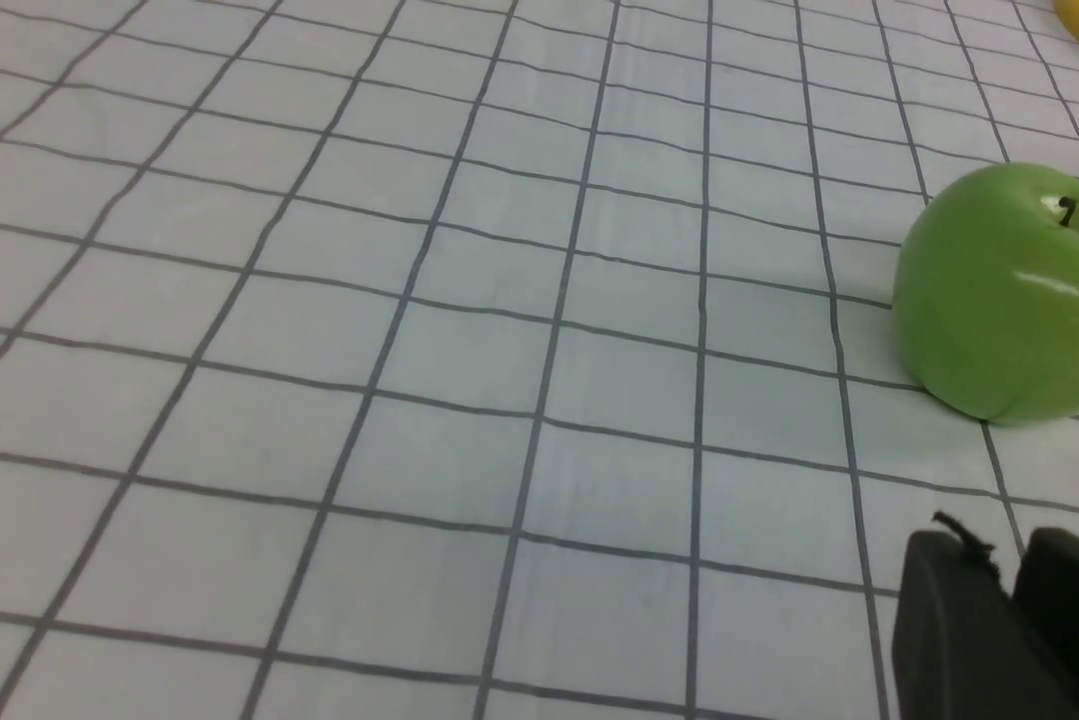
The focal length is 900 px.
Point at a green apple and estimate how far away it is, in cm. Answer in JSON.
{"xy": [1031, 273], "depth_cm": 25.9}
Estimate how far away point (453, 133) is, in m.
0.355
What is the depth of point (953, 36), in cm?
51.3
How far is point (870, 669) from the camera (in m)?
0.230
